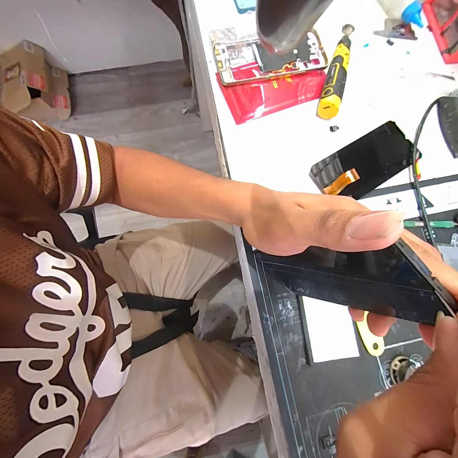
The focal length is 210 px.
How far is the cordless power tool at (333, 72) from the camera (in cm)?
31.2
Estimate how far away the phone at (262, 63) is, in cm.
31.8
